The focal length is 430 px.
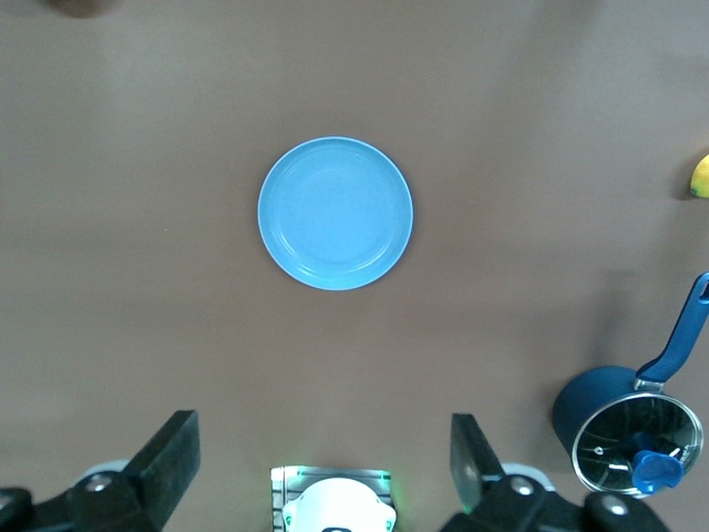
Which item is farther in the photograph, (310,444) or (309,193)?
(310,444)

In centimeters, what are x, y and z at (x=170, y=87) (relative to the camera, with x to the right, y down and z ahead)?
(-23.3, -22.5, 53.0)

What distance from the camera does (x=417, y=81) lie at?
52.4cm

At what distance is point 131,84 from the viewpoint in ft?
1.738

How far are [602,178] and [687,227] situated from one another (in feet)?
0.458

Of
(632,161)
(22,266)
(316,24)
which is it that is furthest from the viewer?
(22,266)

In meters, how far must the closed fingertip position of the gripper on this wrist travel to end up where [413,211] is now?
0.436

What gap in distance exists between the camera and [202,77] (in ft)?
1.727

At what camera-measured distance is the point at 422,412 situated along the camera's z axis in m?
0.654

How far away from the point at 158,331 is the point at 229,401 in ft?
0.489

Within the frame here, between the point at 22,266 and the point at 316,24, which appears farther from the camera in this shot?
the point at 22,266

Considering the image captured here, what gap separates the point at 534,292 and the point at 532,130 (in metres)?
0.217

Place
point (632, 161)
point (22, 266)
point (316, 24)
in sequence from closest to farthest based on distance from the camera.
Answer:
point (316, 24), point (632, 161), point (22, 266)

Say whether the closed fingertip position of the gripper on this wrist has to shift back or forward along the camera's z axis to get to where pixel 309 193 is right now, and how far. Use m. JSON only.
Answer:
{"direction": "forward", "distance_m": 0.396}

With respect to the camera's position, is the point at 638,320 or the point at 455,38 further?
the point at 638,320

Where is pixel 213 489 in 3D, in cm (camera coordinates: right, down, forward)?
(-23.7, 36.4, 69.9)

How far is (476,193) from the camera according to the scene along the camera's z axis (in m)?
0.562

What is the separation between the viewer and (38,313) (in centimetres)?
61.6

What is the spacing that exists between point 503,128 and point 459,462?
0.491 m

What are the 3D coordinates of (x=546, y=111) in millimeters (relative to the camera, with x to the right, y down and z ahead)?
(236, -195, 531)

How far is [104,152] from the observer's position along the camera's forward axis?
553 mm

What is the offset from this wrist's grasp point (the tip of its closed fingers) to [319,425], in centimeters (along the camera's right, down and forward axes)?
(-4.8, 18.4, 49.9)

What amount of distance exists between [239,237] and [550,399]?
20.29 inches

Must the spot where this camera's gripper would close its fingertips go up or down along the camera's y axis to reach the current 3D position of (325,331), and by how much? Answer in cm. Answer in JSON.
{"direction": "down", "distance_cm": 3.3}

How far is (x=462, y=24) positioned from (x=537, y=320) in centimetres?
40.1

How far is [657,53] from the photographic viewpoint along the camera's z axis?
20.09 inches

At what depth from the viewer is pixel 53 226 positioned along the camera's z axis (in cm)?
58.1
